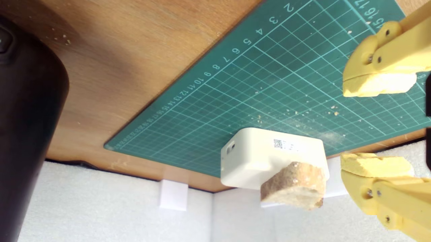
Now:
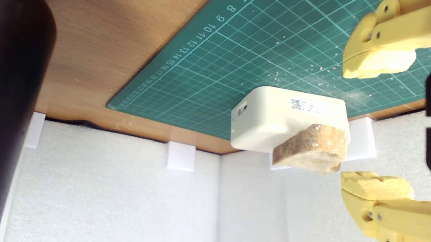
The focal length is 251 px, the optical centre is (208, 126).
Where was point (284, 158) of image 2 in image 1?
[270, 195]
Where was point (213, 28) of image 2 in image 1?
[202, 81]
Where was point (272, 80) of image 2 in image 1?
[255, 122]
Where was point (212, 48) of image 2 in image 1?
[202, 96]
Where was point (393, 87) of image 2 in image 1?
[363, 128]
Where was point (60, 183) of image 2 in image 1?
[53, 223]
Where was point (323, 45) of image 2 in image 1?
[295, 94]
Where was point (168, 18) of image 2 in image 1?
[164, 74]
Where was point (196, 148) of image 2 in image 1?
[189, 186]
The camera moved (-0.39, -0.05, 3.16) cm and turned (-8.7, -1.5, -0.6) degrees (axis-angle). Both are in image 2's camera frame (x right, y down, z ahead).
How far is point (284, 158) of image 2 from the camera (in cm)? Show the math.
Match in image 1: (270, 195)
Lens distortion: small
Without the rotation = (270, 195) rotated by (8.7, 1.5, 0.6) degrees = (275, 156)
Shift in x = 275 − 284 = -9 px, too small to triangulate
Depth by eye ≈ 33.6 cm
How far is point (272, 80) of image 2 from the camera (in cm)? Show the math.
Match in image 1: (255, 122)
Lens distortion: small
Without the rotation = (255, 122) rotated by (8.7, 1.5, 0.6) degrees = (263, 84)
Shift in x = 263 − 272 = -9 px, too small to triangulate
Depth by eye ≈ 30.5 cm
